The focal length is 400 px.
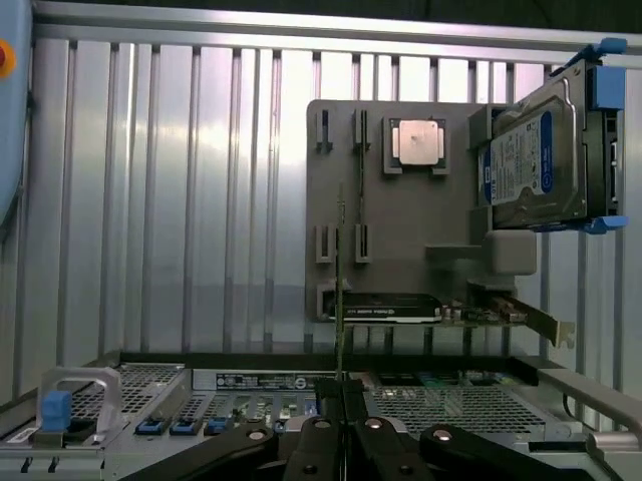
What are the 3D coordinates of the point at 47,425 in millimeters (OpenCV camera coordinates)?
(-153, 101, 219)

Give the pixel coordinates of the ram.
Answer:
(341, 292)

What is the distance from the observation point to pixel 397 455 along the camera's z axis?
0.09m

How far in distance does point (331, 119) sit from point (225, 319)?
215 mm

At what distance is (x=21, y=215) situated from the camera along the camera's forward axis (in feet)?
1.23

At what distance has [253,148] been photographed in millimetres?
389

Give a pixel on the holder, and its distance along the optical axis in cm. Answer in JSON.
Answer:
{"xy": [402, 252], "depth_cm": 38.5}

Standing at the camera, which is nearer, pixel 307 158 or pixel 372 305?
pixel 372 305

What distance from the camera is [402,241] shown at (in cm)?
38.5

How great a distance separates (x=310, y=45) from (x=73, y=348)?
37.6cm

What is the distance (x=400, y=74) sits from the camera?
397 mm

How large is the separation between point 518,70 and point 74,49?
1.465ft

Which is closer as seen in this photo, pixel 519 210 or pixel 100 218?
pixel 519 210

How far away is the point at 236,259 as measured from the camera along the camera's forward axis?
385 mm

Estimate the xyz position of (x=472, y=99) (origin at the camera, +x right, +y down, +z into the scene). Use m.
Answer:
(0.157, -0.150, 0.403)

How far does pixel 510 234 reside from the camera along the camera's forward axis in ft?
0.82

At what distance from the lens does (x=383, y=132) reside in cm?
37.9

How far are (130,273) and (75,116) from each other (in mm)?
162

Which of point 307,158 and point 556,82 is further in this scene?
point 307,158
